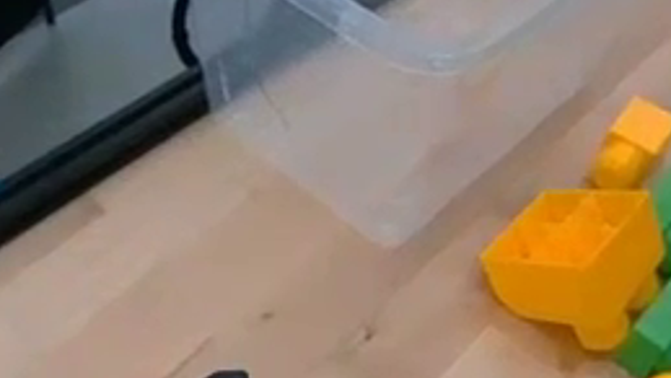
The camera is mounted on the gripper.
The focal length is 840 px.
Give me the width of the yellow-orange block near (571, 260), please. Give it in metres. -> 0.079 metres.
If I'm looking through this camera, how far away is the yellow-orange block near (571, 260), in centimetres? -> 39.6 centimetres.
